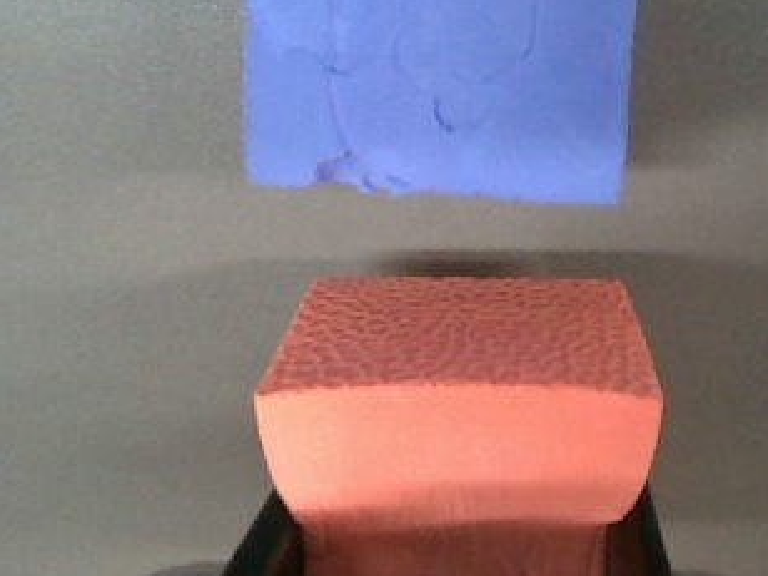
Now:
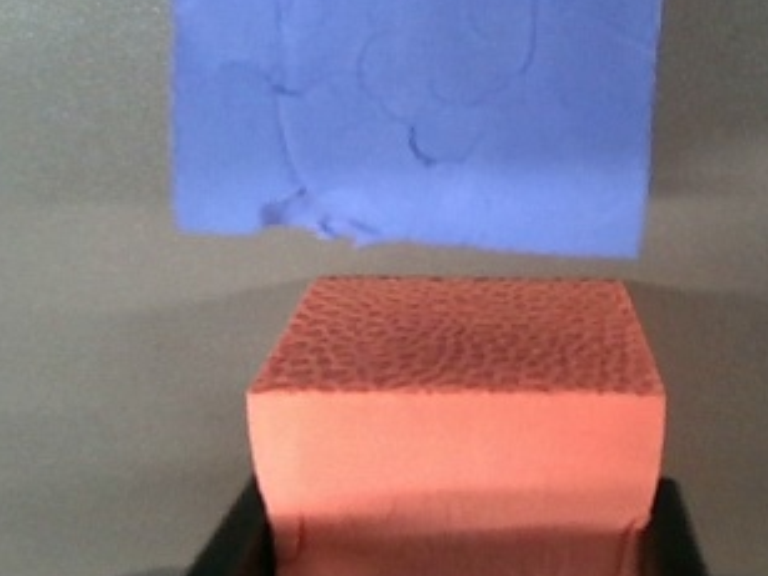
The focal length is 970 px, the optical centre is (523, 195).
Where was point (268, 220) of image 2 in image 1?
[321, 176]
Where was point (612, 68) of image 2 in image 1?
[597, 53]
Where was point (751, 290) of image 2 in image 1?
[724, 247]
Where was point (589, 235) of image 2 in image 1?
[580, 188]
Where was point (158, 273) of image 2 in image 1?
[214, 233]
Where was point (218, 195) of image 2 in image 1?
[282, 155]
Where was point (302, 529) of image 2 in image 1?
moved
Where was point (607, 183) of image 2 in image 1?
[594, 144]
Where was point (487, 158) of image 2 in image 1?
[497, 125]
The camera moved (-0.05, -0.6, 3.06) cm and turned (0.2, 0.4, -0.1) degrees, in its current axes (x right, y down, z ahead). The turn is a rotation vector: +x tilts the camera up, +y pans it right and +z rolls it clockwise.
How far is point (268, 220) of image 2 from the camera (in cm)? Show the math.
Match in image 1: (321, 176)
Lens distortion: small
Without the rotation = (321, 176) rotated by (-0.2, -0.4, 0.1) degrees = (314, 179)
Parallax in x = 314 - 268 = 46 px
Pixels from centre = 314 - 523 = -209 px
Depth = (focal length * move right - pixels from centre * move ahead) / parallax = (970 * (-0.05) - (-209) * 3.06) / 46 = (-48.5 - (-639.54)) / 46 = 591.04 / 46 = 12.8 cm
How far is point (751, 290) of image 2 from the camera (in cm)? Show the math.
Match in image 1: (724, 247)
Lens distortion: small
Without the rotation = (724, 247) rotated by (-0.2, -0.4, 0.1) degrees = (717, 251)
Parallax in y = 251 - 290 = -39 px
Pixels from centre = 251 - 195 = 56 px
Depth = (focal length * move down - pixels from centre * move ahead) / parallax = (970 * (-0.6) - 56 * 3.06) / (-39) = (-582 - 171.36) / (-39) = -753.36 / (-39) = 19.3 cm
